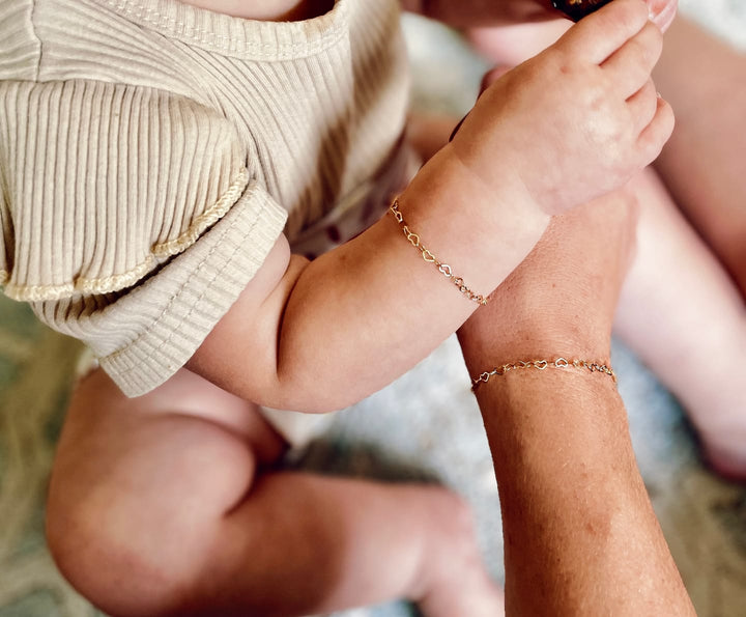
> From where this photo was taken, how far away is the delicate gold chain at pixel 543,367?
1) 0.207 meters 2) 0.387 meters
2
